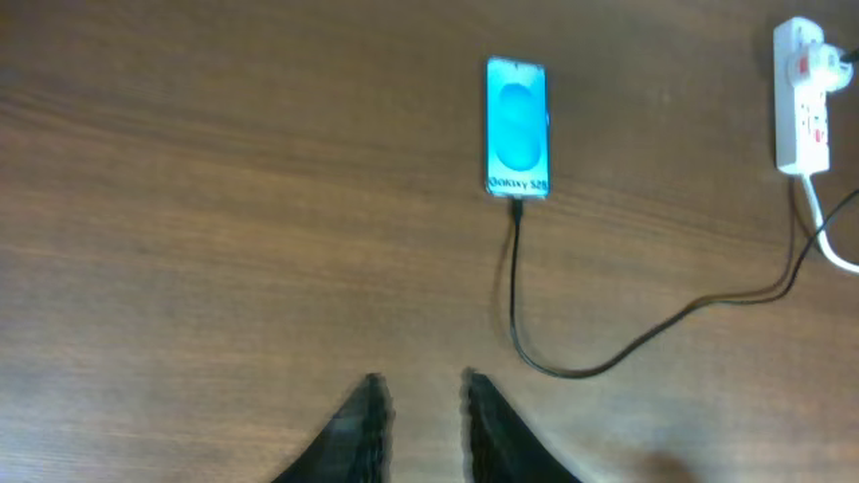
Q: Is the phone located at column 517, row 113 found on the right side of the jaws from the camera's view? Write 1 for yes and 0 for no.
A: 1
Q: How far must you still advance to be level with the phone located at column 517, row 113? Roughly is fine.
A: Roughly 16 in ahead of the tips.
